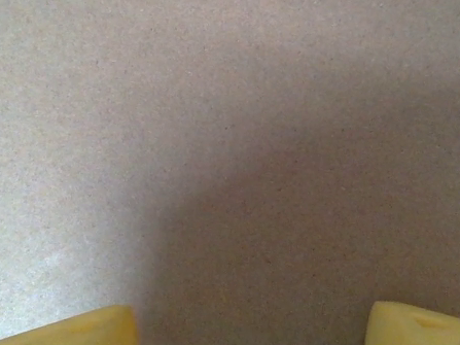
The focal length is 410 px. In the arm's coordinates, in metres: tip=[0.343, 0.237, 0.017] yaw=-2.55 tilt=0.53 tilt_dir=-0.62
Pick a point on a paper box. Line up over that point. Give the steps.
Paper box: at (244, 79)
Going straight down, the gripper lands at: (257, 316)
Gap right in the image: about -0.002 m
Gap up in the image: about 0.058 m
Image right, in the arm's axes = (cos(yaw), sin(yaw)) = (cos(-2.55), sin(-2.55)) = (-0.830, -0.558)
Image up, in the arm's axes = (-sin(yaw), cos(yaw)) = (0.558, -0.830)
Move = gap right * image right + gap up * image up = -0.002 * (-0.830, -0.558) + 0.058 * (0.558, -0.830) = (0.034, -0.047) m
New position = tip + move = (0.343, 0.237) + (0.034, -0.047) = (0.377, 0.190) m
Distance to move = sqrt(0.034^2 + (-0.047)^2) = 0.058 m
Lined up before moving (within 0.02 m)? 0.058 >= 0.02, so no
